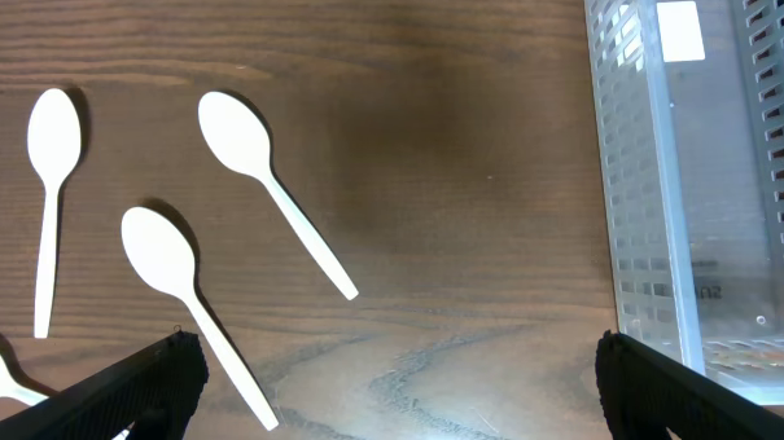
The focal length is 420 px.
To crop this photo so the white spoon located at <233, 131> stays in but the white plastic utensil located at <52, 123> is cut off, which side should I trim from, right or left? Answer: Left
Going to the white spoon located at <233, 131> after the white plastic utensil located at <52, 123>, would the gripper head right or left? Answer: Right
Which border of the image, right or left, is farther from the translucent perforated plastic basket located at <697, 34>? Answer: Left
